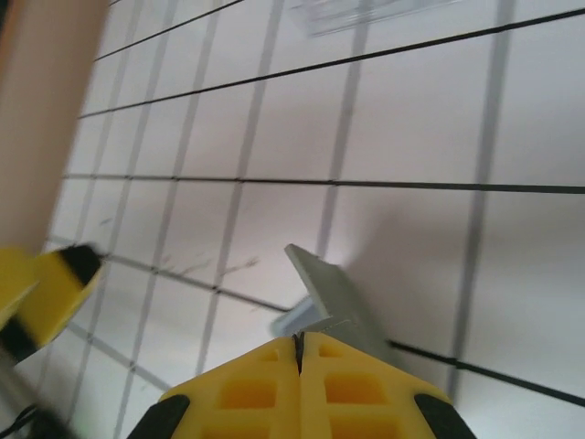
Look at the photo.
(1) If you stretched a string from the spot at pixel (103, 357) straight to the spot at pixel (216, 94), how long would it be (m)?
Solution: approx 0.316 meters
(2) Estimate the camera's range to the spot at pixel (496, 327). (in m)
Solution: 0.188 meters, roughly.
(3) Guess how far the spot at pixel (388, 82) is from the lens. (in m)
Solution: 0.257 meters.
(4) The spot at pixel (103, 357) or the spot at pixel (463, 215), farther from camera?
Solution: The spot at pixel (103, 357) is farther.
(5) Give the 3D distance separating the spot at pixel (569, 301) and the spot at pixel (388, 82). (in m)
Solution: About 0.175 meters.
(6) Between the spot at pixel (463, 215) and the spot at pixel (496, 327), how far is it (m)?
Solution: Approximately 0.064 meters.
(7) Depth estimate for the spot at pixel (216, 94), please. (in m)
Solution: Somewhere near 0.376 meters.
